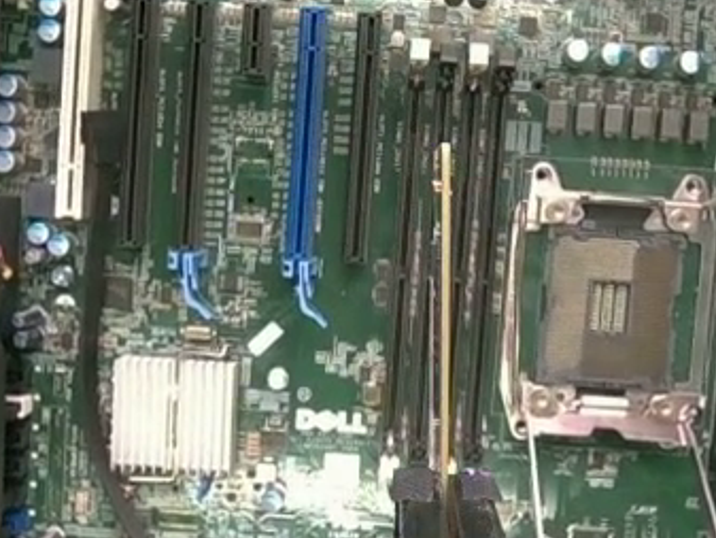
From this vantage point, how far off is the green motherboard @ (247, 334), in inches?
12.4 in, roughly.
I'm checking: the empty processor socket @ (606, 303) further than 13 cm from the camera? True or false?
True
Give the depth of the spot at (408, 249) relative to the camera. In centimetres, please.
30.9 cm or so.
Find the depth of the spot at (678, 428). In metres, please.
Approximately 0.307 m.
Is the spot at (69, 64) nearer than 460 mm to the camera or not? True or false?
True
